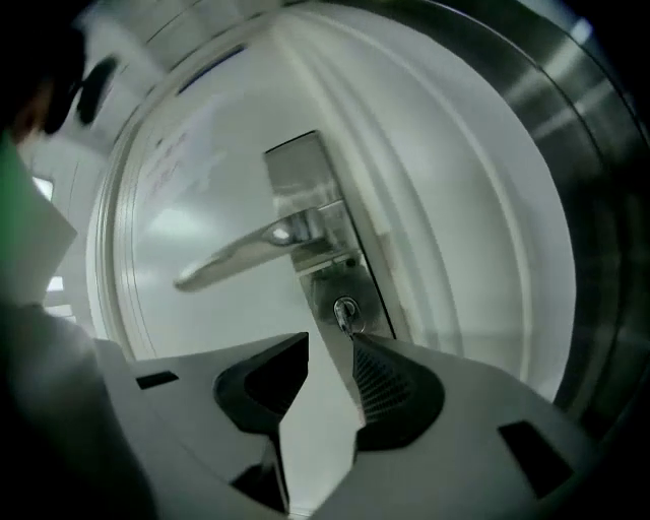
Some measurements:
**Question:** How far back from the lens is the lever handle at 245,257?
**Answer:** 0.091 m.

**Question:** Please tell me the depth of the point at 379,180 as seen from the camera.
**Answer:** It's roughly 0.111 m from the lens.

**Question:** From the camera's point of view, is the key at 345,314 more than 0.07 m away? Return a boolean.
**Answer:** true

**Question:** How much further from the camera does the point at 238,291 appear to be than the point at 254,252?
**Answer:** The point at 238,291 sits 0.079 m further back.

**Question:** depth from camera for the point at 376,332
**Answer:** Maybe 0.132 m.

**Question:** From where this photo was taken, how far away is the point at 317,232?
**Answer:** About 0.091 m from the camera.

